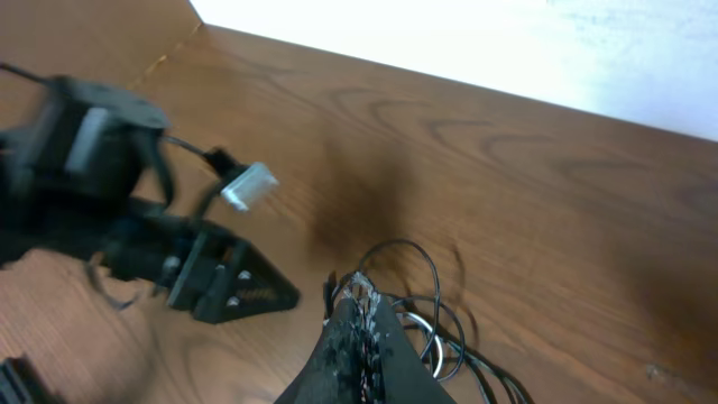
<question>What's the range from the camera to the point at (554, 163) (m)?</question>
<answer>0.493 metres</answer>
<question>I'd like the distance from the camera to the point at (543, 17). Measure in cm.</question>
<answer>44.8 centimetres</answer>
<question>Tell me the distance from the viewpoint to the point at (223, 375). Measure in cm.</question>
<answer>46.6 centimetres</answer>
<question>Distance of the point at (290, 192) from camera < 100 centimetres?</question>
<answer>yes</answer>
